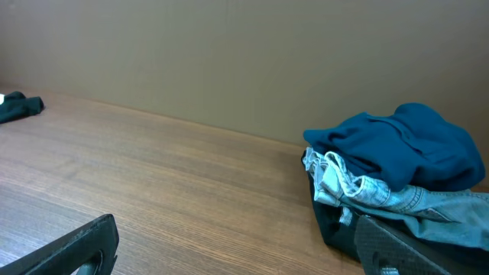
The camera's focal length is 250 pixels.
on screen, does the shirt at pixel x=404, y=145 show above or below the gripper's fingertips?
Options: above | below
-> above
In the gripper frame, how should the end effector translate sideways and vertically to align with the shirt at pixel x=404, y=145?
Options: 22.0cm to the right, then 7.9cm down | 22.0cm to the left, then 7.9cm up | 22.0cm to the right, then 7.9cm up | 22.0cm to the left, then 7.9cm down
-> 22.0cm to the right, then 7.9cm down
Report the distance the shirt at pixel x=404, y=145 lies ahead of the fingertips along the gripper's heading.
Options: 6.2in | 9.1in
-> 9.1in
